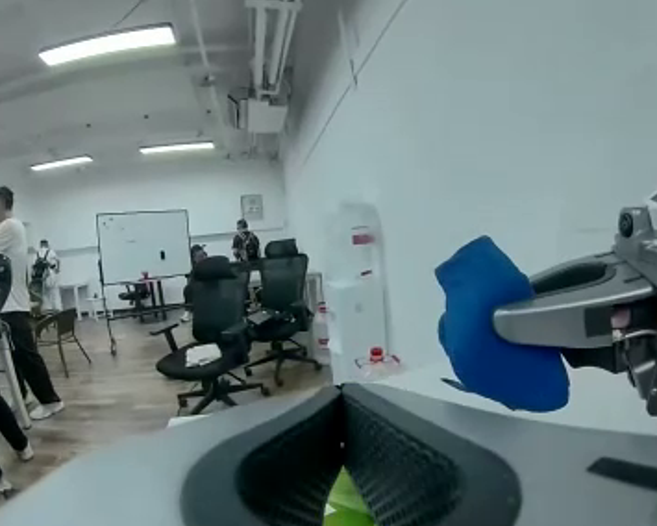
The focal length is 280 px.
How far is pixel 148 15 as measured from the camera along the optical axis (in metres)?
1.89

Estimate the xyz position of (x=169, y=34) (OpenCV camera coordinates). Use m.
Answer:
(-1.216, -1.718, 1.575)

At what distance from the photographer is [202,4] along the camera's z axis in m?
1.92

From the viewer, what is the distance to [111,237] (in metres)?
2.99

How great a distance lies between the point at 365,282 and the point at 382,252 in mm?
200

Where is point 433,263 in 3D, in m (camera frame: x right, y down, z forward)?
(0.446, 0.006, 1.138)

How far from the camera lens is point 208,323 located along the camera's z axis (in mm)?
1903

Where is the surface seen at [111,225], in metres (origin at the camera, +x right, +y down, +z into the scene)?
(-2.703, -0.451, 2.976)

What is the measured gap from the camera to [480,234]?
33.90 inches

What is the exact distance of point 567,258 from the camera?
56.9 centimetres

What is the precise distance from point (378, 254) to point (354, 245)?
0.17 metres

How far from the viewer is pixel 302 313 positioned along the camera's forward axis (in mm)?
2274

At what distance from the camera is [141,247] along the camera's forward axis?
322.2 centimetres

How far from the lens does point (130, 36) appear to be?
4.803 ft

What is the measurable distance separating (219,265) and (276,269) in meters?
0.70
